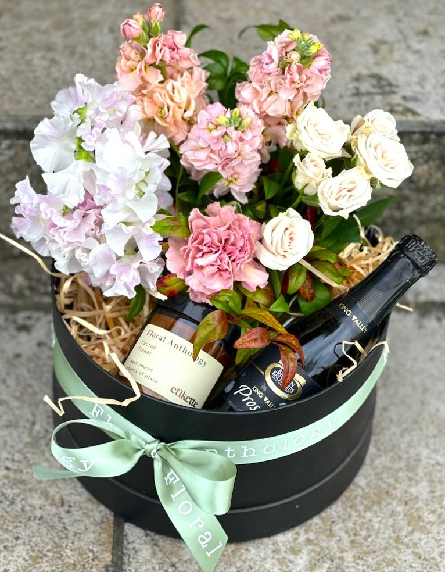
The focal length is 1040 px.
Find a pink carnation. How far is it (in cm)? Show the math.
Location: (217, 252)
Edge pixels: (169, 271), (260, 233)
Apparent size = sqrt((260 - 169)^2 + (271 - 233)^2) = 99 px
True size: about 7.5 cm
Depth = focal length * true size / apparent size = 1040 * 7.5 / 99 = 78.8 cm
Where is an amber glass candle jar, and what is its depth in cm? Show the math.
Location: (175, 354)
Edge pixels: (170, 297), (186, 406)
Apparent size = sqrt((186 - 170)^2 + (406 - 297)^2) = 110 px
True size: about 8.7 cm
Depth = focal length * true size / apparent size = 1040 * 8.7 / 110 = 82.3 cm
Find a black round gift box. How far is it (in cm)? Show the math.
Location: (255, 482)
Edge pixels: (55, 422), (359, 466)
Apparent size = sqrt((359 - 55)^2 + (466 - 422)^2) = 307 px
True size: about 25.9 cm
Depth = focal length * true size / apparent size = 1040 * 25.9 / 307 = 87.7 cm
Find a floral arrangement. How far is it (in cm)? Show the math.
Location: (209, 181)
Edge pixels: (17, 184), (395, 187)
Apparent size = sqrt((395 - 17)^2 + (187 - 184)^2) = 378 px
True size: about 29.2 cm
Depth = focal length * true size / apparent size = 1040 * 29.2 / 378 = 80.3 cm
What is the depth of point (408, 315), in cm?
115.4
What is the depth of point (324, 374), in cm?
87.1
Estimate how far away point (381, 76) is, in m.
1.13
